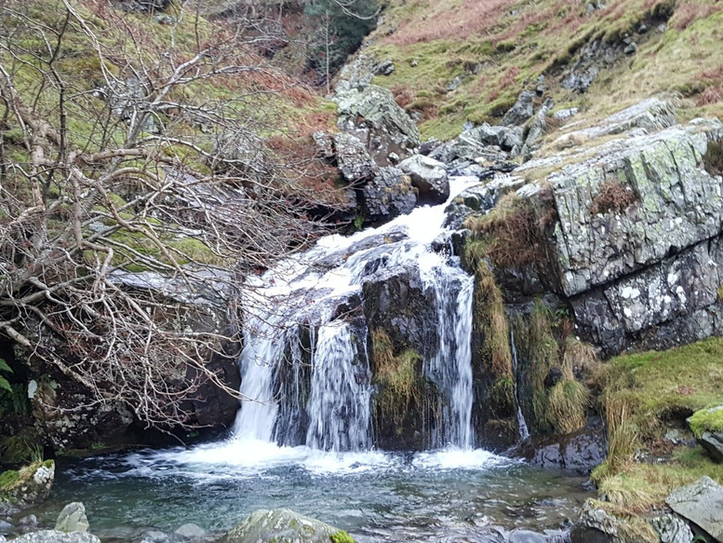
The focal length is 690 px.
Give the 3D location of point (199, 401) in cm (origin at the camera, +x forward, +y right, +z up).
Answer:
(1139, -268, -216)

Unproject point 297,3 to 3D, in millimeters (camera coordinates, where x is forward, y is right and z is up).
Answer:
(35313, -3280, 13638)

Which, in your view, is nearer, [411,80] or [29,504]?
[29,504]

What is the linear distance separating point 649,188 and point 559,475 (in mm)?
4638

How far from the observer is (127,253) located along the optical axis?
9401mm

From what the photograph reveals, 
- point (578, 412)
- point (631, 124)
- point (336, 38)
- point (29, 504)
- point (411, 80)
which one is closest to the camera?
point (29, 504)

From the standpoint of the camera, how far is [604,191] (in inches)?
428

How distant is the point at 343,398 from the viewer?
11.4 m

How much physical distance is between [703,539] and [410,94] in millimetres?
23930

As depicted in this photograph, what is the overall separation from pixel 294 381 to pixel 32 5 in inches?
357

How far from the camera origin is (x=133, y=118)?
956 cm

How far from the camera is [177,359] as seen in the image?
824 centimetres

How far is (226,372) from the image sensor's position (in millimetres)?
11831

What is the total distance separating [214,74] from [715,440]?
755 cm

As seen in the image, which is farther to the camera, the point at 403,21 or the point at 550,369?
the point at 403,21

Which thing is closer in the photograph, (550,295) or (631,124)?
(550,295)

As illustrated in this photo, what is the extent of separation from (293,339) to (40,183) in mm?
4727

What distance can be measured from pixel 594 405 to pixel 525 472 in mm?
1630

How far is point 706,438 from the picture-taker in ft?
27.2

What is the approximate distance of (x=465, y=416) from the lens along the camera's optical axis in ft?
36.1

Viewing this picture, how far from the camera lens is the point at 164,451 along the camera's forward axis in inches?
434

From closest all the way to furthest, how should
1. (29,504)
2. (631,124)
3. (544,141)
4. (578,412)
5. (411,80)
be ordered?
1. (29,504)
2. (578,412)
3. (631,124)
4. (544,141)
5. (411,80)

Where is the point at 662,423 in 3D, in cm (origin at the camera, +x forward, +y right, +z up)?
(927, 399, -201)
